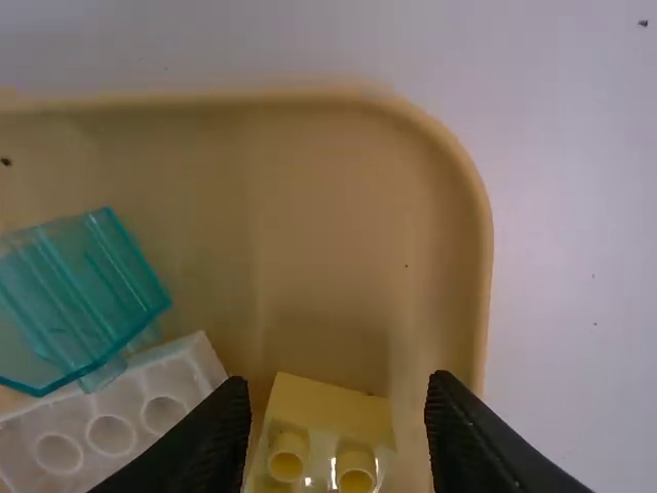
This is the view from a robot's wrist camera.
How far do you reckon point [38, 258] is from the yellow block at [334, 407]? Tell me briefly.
Straight-line distance, point [38, 258] to the yellow block at [334, 407]: 76 millimetres.

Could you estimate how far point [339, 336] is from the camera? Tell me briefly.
The scene depth at point [339, 336] is 109 millimetres.

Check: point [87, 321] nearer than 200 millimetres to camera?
Yes.

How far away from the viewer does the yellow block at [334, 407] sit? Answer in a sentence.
Looking through the camera, the yellow block at [334, 407] is about 99 millimetres away.

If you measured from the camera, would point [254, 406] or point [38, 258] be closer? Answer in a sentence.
Between point [254, 406] and point [38, 258], the lens is nearest to point [38, 258].

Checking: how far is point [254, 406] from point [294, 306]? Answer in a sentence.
The real-world distance between point [254, 406] and point [294, 306] is approximately 33 millimetres.

